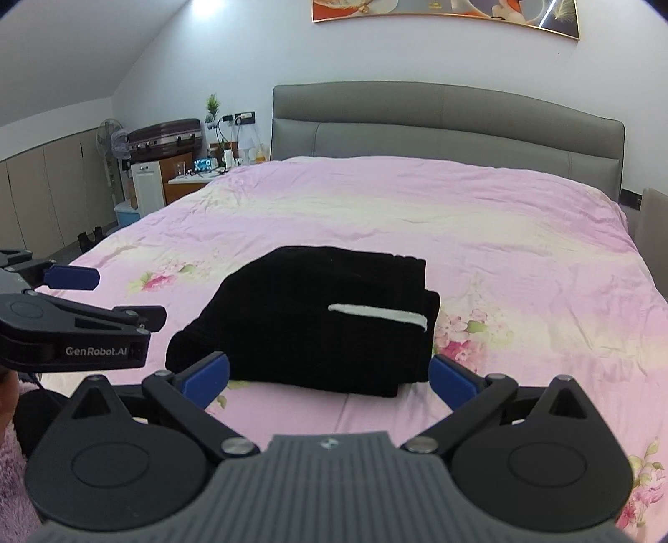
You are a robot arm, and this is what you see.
Q: Tell me the distance between the camera and the spot at column 450, row 279. Roughly is fine.
A: 0.6 m
Q: What distance separates the fan at column 109, row 138 from the camera? Roughly is fine.
A: 2.1 m
Q: As seen in the photo, which lies farther from the camera: the grey padded headboard at column 446, row 121 or the suitcase at column 165, row 133?
A: the suitcase
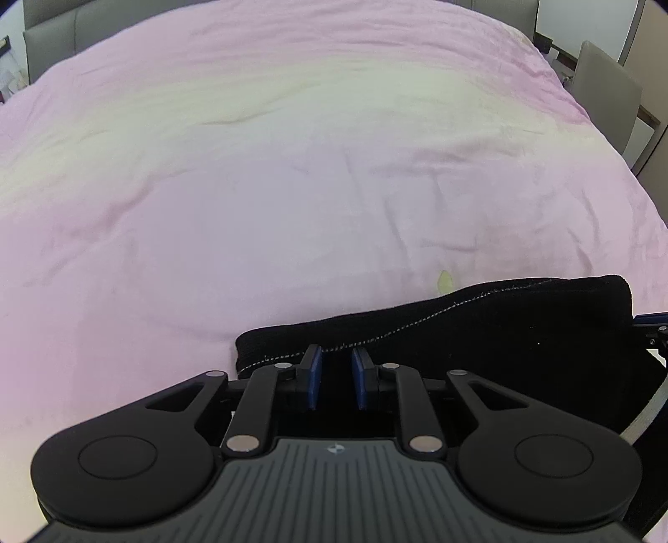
Q: Tell me the distance between the camera and the pink bedspread at column 292, row 166. Roughly is fine.
A: 0.3 m
Q: What distance separates the spot at column 338, row 277 from the camera? Roughly is fine.
A: 0.2 m
Q: As seen in the photo, which lies farther from the camera: the spot at column 96, row 388 or the spot at column 535, row 271?
A: the spot at column 535, row 271
